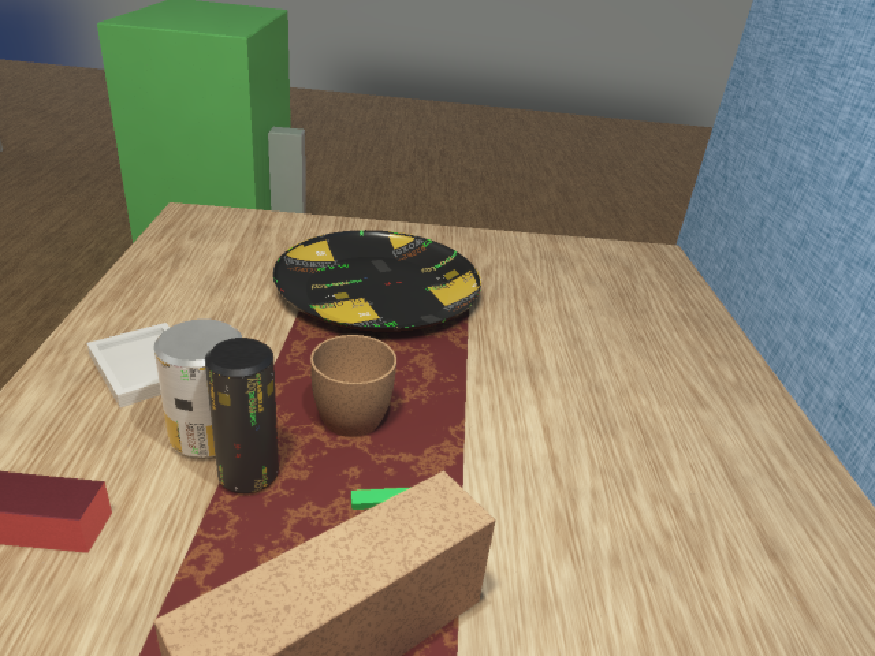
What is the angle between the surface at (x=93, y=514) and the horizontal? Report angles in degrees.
89 degrees
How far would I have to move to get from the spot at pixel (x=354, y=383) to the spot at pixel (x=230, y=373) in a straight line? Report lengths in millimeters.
129 millimeters
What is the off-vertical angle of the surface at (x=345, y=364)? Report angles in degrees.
6 degrees
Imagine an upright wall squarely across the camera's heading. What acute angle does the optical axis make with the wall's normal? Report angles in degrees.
32 degrees
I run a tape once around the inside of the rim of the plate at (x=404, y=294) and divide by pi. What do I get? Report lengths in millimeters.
277 millimeters
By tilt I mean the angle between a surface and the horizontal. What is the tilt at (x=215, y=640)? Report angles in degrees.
0 degrees
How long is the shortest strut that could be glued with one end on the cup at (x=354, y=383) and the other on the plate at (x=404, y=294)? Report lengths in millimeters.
95 millimeters
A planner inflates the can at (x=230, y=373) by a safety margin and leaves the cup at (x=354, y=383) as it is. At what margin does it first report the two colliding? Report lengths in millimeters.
54 millimeters
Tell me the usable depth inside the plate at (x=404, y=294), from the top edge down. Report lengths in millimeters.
24 millimeters
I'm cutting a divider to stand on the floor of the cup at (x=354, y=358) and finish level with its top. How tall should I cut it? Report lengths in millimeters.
66 millimeters
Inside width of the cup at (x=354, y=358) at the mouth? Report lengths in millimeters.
78 millimeters
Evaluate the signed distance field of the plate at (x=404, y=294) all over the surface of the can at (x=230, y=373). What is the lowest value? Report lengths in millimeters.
207 millimeters
